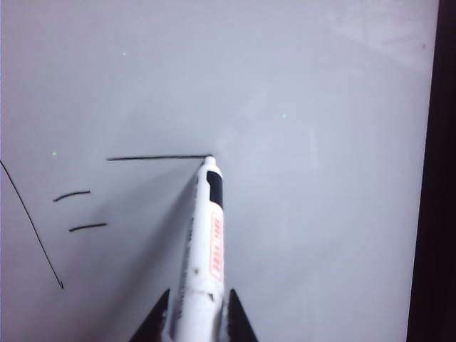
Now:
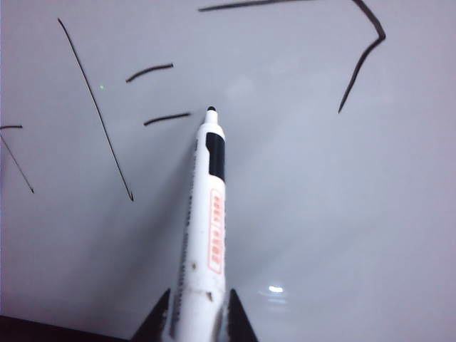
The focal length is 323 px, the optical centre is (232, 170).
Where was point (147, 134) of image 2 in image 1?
[73, 237]
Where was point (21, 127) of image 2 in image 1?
out of view
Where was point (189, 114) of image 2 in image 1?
[106, 224]
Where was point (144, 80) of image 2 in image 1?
[68, 201]
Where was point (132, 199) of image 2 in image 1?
[62, 288]
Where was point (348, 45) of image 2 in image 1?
hidden
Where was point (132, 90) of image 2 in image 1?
[59, 207]
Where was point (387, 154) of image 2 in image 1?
[256, 253]
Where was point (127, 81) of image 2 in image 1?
[54, 201]
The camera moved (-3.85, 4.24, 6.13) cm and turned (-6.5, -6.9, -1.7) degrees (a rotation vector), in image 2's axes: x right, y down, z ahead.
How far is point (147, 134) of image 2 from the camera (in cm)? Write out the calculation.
Same point in image 1: (73, 237)
Lens distortion: small
Without the rotation = (73, 237) rotated by (6.5, 6.9, 1.7) degrees = (120, 193)
Disparity in y = 193 - 134 = 59 px
Pixels from centre = 193 - 170 = 23 px
Depth = (focal length * move down - pixels from centre * move ahead) / disparity = (323 * 4.24 - 23 * 6.13) / 59 = (1369.52 - 140.99) / 59 = 1228.53 / 59 = 20.8 cm
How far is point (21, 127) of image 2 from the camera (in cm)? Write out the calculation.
Same point in image 1: out of view, so can't triangulate
Depth: about 23.2 cm
